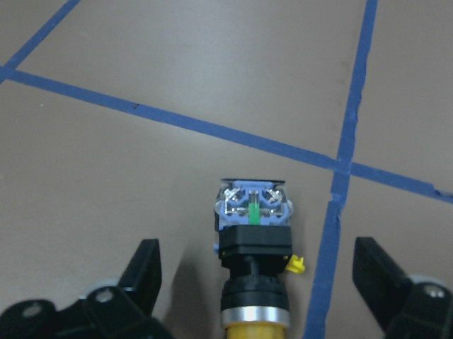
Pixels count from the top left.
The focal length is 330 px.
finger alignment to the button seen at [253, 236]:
left: 0.002 meters; up: 0.010 meters
